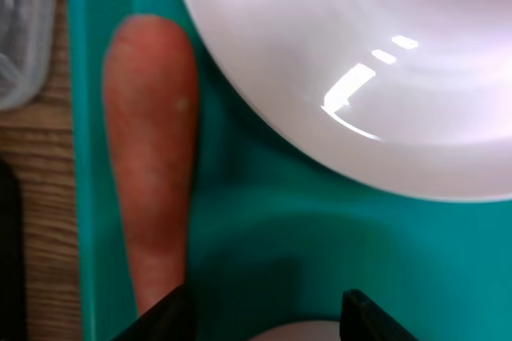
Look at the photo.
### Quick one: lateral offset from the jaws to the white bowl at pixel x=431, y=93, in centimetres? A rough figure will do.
6 centimetres right

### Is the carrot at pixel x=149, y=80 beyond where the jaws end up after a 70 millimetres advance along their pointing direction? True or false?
false

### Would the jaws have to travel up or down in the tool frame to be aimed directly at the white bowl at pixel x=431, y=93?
up

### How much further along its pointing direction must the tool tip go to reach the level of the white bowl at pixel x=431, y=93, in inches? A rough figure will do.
2 inches

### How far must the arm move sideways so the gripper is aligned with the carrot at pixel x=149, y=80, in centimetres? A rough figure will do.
4 centimetres left

